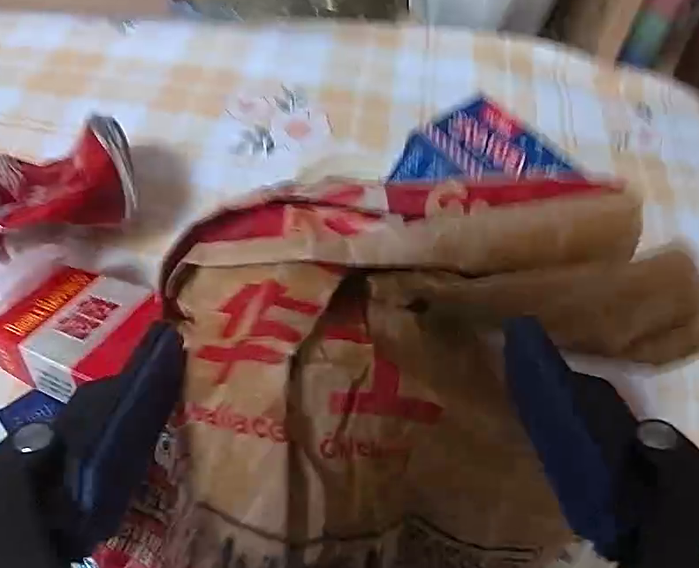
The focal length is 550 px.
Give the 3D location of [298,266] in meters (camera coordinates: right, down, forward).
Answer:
(-0.011, -0.004, 0.115)

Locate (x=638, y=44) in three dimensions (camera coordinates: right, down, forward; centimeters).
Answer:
(25.0, -19.4, 38.4)

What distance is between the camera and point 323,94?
343 millimetres

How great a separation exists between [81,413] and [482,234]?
89 mm

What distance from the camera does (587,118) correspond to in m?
0.363

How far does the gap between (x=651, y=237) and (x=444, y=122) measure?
166 mm

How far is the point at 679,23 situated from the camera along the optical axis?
37.0cm

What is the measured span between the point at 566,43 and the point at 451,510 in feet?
1.418

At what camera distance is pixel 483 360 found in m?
0.115

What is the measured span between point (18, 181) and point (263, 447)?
0.221 meters

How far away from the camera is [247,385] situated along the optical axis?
100mm

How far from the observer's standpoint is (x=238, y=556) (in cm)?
8.6

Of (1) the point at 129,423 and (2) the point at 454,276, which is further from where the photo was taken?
(2) the point at 454,276

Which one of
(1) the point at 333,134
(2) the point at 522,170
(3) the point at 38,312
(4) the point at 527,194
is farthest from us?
(1) the point at 333,134

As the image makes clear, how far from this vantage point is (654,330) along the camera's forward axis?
12.3 centimetres

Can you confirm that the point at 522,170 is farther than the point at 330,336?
Yes

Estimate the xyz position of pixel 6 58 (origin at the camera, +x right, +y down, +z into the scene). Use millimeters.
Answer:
(-267, -162, 332)

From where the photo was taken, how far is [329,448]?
0.309 ft

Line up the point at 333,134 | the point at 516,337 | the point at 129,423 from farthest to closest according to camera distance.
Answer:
the point at 333,134, the point at 516,337, the point at 129,423

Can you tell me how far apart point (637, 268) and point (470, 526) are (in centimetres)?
7.1

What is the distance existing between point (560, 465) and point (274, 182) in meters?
0.247

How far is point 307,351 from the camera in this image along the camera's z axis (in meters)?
0.104

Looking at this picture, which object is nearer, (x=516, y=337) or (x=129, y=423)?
(x=129, y=423)
